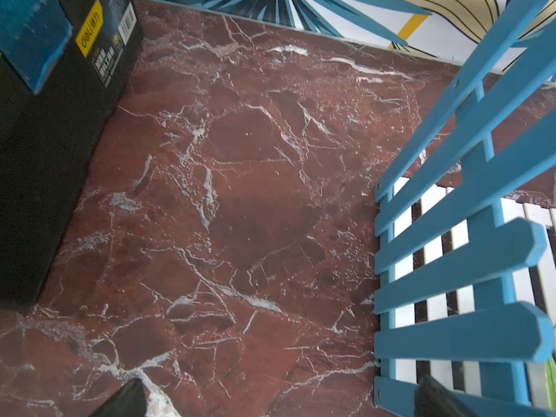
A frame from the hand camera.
the yellow sticker at [91, 26] L/R of the jaws: left
planar TCP move to the barcode at [130, 19]: left by 17 cm, up by 15 cm
wrist frame vert delta from the tool axis to the yellow sticker at [91, 26]: up by 13 cm
forward distance from the jaw tips along the tool axis to the barcode at [130, 19]: 32 cm
